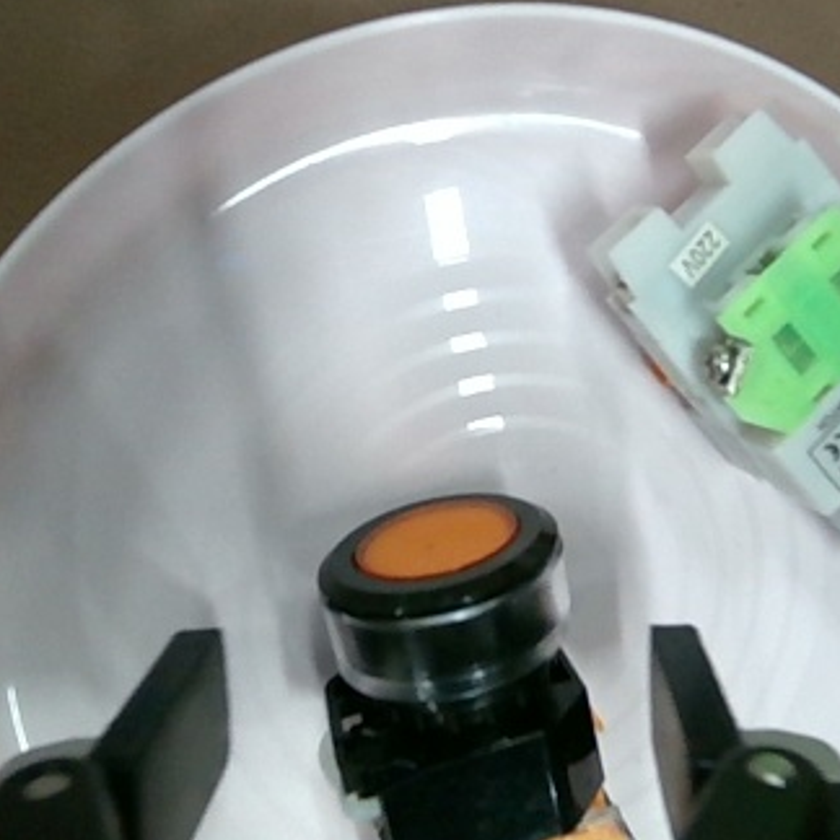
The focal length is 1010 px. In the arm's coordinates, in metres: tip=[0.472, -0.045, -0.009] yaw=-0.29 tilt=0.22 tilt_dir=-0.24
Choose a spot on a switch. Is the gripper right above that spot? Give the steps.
Switch: at (444, 628)
Where the gripper would land: (435, 672)
Offset right in the picture ≈ -0.004 m
Offset up in the picture ≈ 0.021 m
Picture right, in the arm's axes = (cos(yaw), sin(yaw)) = (cos(-0.29), sin(-0.29)) = (0.958, -0.286)
Picture up, in the arm's axes = (-sin(yaw), cos(yaw)) = (0.286, 0.958)
Move = offset right · picture right + offset up · picture up = -0.004 · (0.958, -0.286) + 0.021 · (0.286, 0.958) = (0.002, 0.021) m
New position = tip + move = (0.472, -0.045) + (0.002, 0.021) = (0.474, -0.024) m
Distance to move = √(0.002² + 0.021²) = 0.021 m
Lined up (within 0.02 m)? 0.021 ≥ 0.02, so no
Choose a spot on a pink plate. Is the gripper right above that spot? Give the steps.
Pink plate: at (133, 382)
Where the gripper would land: (435, 672)
Offset right in the picture ≈ -0.044 m
Offset up in the picture ≈ 0.050 m
Picture right, in the arm's axes = (cos(yaw), sin(yaw)) = (cos(-0.29), sin(-0.29)) = (0.958, -0.286)
Picture up, in the arm's axes = (-sin(yaw), cos(yaw)) = (0.286, 0.958)
Move = offset right · picture right + offset up · picture up = -0.044 · (0.958, -0.286) + 0.050 · (0.286, 0.958) = (-0.028, 0.060) m
New position = tip + move = (0.472, -0.045) + (-0.028, 0.060) = (0.444, 0.015) m
Distance to move = √((-0.028)² + 0.060²) = 0.066 m
Lined up (within 0.02 m)? 0.066 ≥ 0.02, so no
